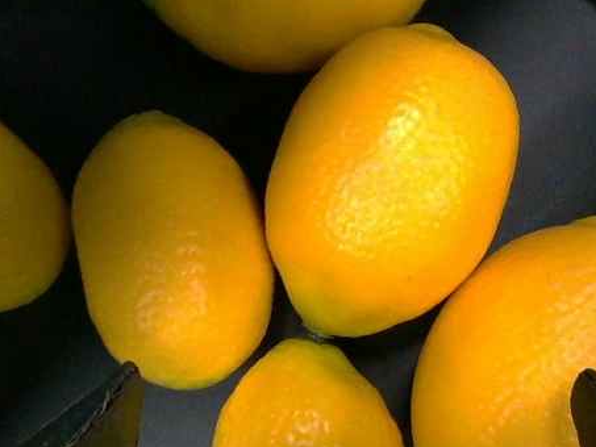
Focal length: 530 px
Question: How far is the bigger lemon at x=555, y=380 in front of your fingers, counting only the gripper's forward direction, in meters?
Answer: 0.011 meters

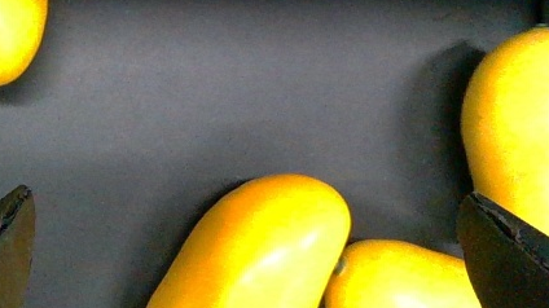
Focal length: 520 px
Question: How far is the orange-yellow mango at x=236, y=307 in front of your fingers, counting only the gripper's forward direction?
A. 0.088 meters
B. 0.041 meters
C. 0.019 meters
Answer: B.

